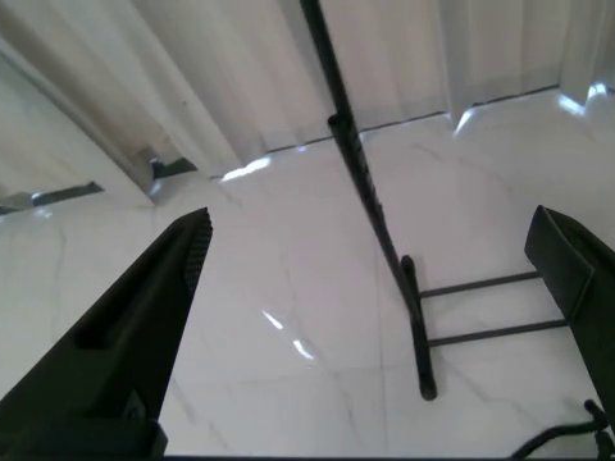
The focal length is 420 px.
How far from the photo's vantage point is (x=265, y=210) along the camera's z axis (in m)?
1.555

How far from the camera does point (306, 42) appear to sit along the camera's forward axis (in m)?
1.262

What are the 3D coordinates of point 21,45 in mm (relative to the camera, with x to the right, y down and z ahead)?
(-862, -560, 1309)

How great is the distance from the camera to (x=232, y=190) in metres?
1.674

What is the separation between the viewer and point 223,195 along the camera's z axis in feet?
5.483

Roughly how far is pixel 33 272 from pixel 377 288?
56.67 inches

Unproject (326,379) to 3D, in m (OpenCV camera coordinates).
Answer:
(0.052, 0.409, 1.133)

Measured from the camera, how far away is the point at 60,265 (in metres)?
1.748

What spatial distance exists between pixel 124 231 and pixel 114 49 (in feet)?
2.407

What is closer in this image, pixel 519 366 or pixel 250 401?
pixel 519 366

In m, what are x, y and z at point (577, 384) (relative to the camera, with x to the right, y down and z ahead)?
(0.628, 0.360, 0.918)

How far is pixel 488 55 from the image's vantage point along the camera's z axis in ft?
4.387

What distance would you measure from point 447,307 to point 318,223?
52.8cm

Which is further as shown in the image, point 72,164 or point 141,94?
point 72,164

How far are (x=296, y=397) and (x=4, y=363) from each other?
3.749 feet

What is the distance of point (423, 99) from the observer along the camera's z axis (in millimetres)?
1468

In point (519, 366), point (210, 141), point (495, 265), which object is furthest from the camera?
point (210, 141)

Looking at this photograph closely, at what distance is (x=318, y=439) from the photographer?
1053mm

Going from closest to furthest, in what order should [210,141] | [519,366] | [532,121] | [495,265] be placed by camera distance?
[519,366]
[495,265]
[532,121]
[210,141]

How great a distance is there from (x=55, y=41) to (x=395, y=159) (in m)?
1.146

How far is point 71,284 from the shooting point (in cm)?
167.0

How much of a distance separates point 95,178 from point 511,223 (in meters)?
1.512

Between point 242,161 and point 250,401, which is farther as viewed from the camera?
point 242,161
